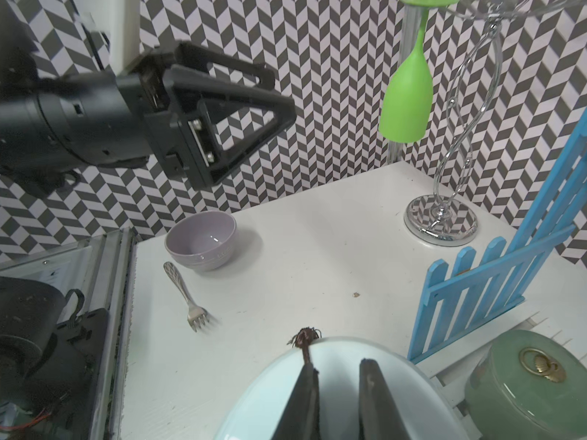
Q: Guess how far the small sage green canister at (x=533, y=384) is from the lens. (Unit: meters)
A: 0.180 m
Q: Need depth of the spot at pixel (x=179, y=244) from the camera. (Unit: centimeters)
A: 46.6 cm
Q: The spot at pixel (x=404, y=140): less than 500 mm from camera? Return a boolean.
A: true
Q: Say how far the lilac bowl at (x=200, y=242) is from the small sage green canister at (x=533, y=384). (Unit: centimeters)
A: 49.8 cm
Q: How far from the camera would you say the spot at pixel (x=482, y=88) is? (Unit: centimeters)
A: 45.1 cm
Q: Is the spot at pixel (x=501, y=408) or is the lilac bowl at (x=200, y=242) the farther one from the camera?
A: the lilac bowl at (x=200, y=242)
